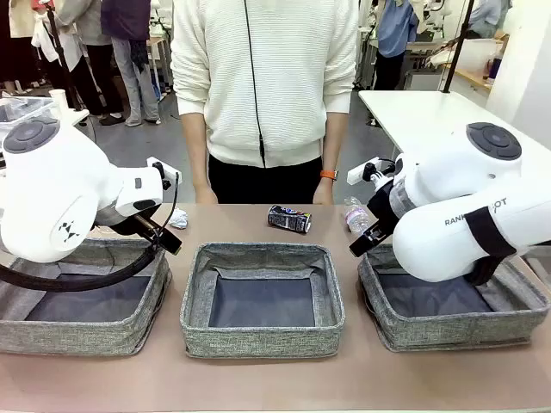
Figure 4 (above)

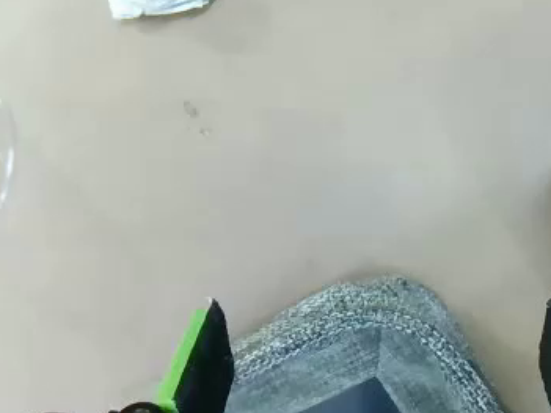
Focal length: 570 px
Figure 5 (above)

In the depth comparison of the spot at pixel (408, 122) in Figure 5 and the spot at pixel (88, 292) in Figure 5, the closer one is the spot at pixel (408, 122) in Figure 5.
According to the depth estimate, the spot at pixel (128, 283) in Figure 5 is 275mm from the camera.
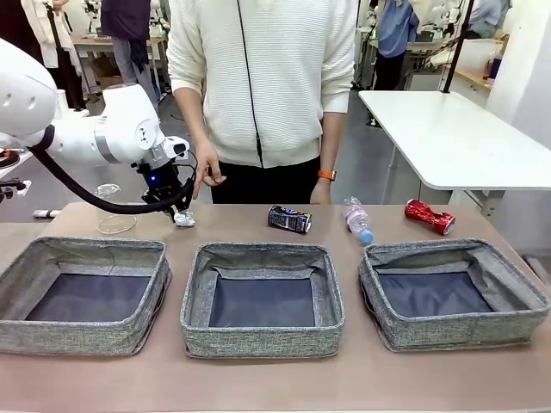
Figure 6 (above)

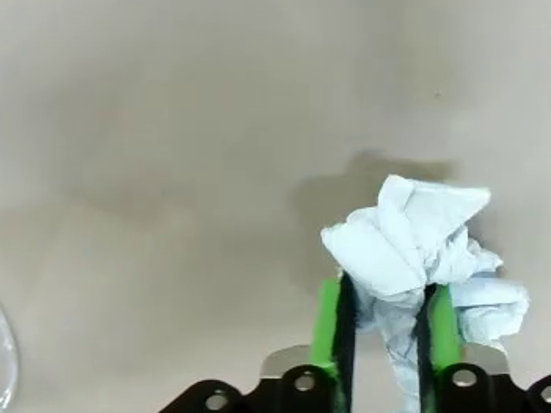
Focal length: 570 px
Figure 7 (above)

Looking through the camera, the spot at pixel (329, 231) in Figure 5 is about 246mm away.
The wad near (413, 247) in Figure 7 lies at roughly 138mm from the camera.
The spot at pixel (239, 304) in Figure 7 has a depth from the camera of 170mm.
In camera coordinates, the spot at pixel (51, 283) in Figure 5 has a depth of 290mm.
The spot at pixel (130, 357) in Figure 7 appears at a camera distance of 179mm.
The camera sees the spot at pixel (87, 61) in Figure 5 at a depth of 288mm.
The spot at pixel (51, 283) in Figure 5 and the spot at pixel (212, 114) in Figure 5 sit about 128mm from each other.
